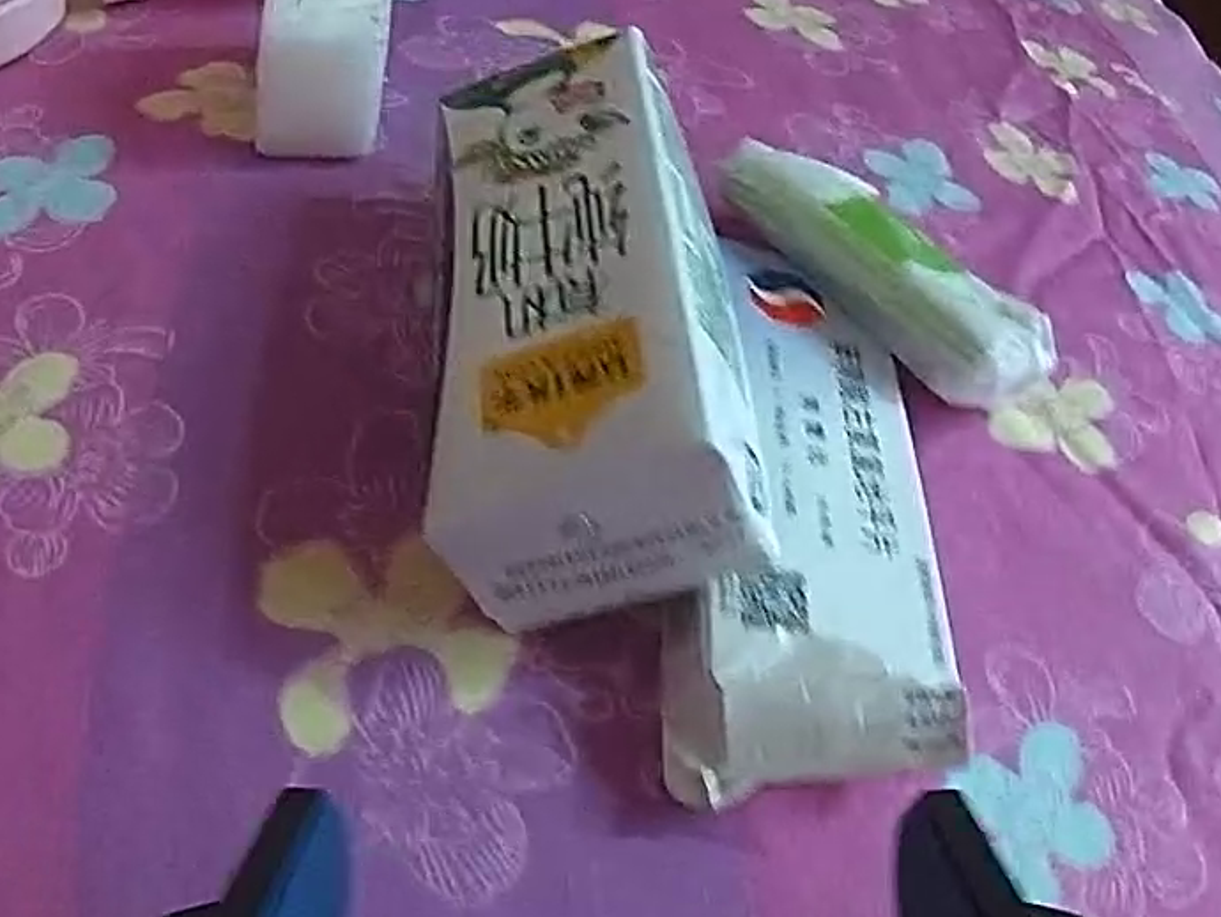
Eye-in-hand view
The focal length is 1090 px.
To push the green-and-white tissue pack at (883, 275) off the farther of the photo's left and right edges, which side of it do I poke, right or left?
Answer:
right
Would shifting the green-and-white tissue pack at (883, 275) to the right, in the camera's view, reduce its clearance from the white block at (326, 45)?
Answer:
no
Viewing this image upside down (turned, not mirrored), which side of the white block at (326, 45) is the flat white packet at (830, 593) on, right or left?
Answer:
left
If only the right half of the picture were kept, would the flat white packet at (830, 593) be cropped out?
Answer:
no
